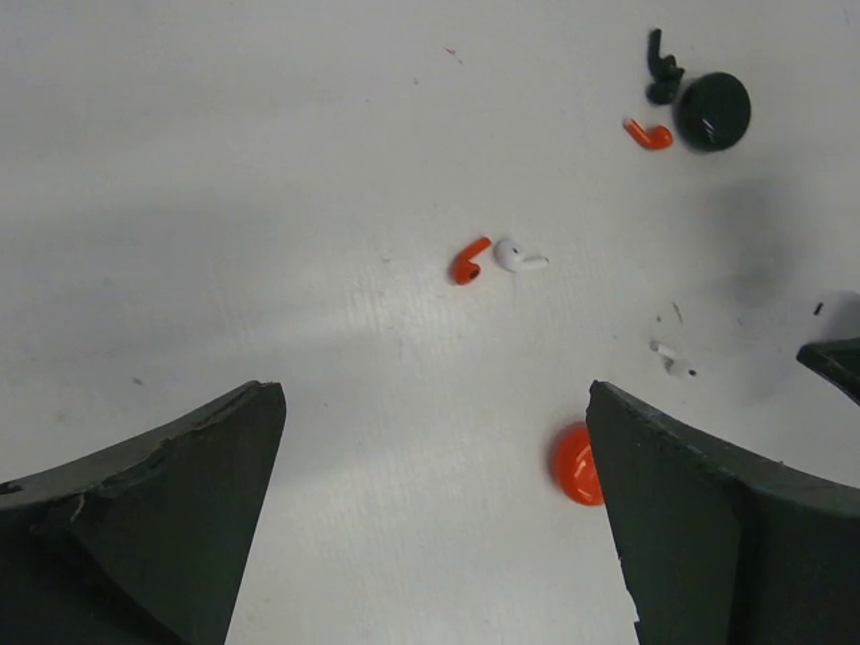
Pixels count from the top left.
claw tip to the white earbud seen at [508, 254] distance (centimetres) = 16.9
